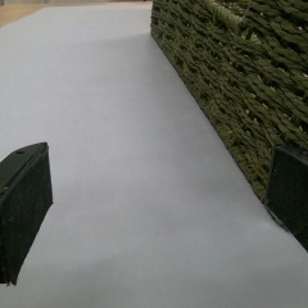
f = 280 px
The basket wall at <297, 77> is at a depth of 15 centimeters.
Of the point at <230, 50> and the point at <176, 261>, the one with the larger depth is the point at <230, 50>.
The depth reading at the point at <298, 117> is 15 centimeters.
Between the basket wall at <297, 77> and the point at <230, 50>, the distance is 6 centimeters.
